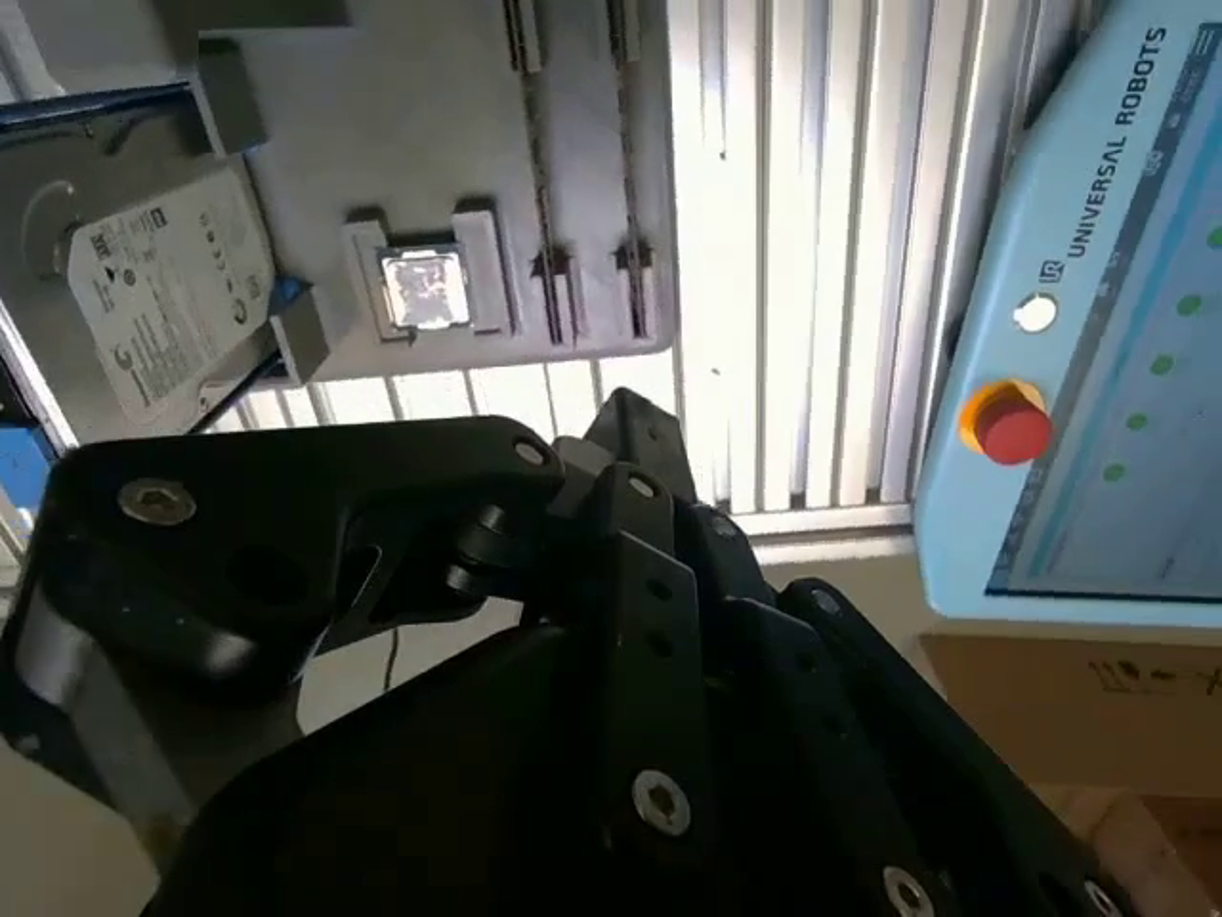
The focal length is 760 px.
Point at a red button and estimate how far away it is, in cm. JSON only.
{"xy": [1012, 425], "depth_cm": 32.0}
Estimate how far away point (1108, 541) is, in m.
0.38
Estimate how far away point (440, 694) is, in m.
0.07
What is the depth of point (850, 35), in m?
0.29
